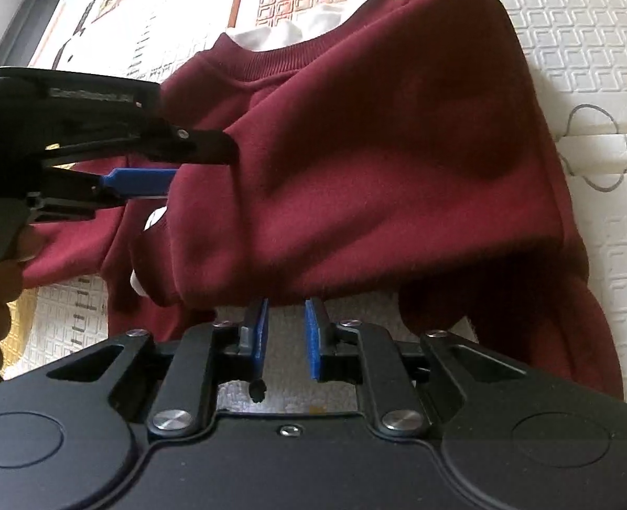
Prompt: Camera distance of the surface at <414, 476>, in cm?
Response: It's roughly 4.7 cm from the lens.

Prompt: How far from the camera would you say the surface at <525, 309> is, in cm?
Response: I'd estimate 15.8 cm.

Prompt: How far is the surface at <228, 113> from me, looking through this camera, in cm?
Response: Roughly 24.6 cm from the viewpoint.

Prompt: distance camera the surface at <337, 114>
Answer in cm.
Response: It's about 18.2 cm away.

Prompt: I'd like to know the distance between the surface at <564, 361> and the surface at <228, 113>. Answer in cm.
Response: Around 24.1 cm, point to point.

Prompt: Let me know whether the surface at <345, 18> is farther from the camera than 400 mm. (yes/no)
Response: no

